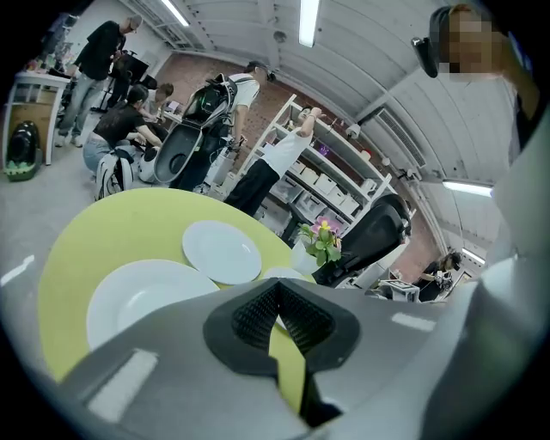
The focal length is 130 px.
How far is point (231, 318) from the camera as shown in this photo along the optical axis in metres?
0.064

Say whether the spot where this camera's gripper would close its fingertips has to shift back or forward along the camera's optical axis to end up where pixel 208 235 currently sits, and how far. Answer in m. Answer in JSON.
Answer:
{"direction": "forward", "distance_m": 0.107}

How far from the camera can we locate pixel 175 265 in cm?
13.4

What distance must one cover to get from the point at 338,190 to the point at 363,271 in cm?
178.1

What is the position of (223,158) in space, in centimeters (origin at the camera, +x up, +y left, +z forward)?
(92.1, 81.6, 183.9)

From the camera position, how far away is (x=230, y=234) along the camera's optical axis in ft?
0.857

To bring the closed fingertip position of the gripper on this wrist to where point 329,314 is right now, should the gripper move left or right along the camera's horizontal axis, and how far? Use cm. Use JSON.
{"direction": "right", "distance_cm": 2.4}

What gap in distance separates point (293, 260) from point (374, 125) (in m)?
2.675

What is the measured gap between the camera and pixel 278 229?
2031mm

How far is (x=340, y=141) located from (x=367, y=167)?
0.598 meters

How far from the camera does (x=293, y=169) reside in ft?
5.830

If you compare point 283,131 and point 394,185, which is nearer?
point 283,131

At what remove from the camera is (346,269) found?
700mm

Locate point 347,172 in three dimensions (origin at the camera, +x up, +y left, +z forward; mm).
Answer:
(876, -1376, 2249)

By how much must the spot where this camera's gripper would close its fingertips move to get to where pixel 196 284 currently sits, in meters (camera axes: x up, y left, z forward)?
(-0.029, 0.105, 0.023)

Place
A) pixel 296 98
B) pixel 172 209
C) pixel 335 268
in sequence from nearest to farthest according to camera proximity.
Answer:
pixel 172 209 < pixel 335 268 < pixel 296 98

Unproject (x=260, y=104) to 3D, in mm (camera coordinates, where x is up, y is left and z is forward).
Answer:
(2169, 296, 2008)

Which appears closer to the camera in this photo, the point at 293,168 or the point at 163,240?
the point at 163,240

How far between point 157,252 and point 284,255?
0.942 feet

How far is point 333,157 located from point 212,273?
2627 millimetres

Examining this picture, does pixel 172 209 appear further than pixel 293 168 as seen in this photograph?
No

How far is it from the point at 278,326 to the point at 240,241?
6.68 inches

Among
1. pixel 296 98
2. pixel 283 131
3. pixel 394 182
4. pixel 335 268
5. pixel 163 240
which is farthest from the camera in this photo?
pixel 394 182

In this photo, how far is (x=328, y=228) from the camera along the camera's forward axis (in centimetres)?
28.4

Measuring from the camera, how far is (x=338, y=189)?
182.1 centimetres

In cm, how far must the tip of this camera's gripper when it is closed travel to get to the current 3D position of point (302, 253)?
19.6

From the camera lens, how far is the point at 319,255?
0.874 feet
